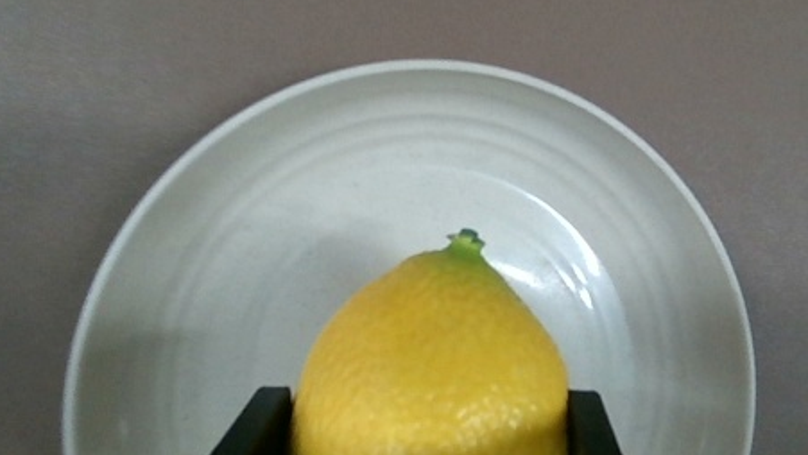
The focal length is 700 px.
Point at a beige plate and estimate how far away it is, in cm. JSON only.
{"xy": [215, 262], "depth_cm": 20.2}
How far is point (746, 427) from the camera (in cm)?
21.2
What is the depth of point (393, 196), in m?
0.215
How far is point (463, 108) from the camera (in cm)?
21.0
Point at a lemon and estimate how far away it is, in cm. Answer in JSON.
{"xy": [430, 434], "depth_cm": 13.0}
